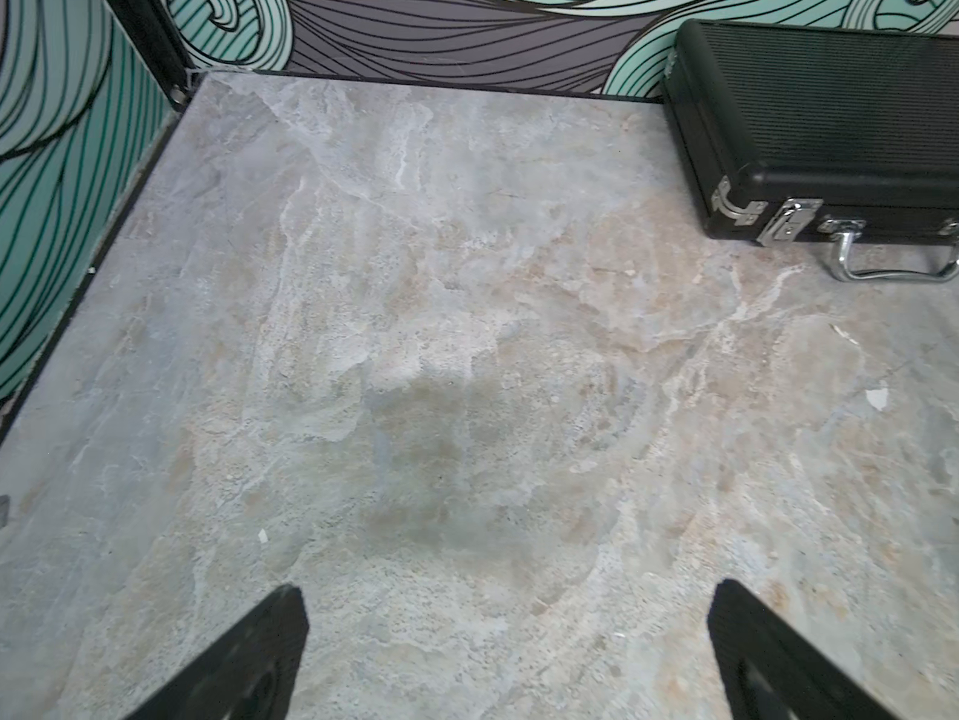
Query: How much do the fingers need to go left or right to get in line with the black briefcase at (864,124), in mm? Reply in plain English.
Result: Measured sideways from the fingers, the position of the black briefcase at (864,124) is 281 millimeters right.
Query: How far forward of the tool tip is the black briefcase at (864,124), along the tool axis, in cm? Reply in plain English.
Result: To be level with the black briefcase at (864,124), the gripper must still advance 30 centimeters.
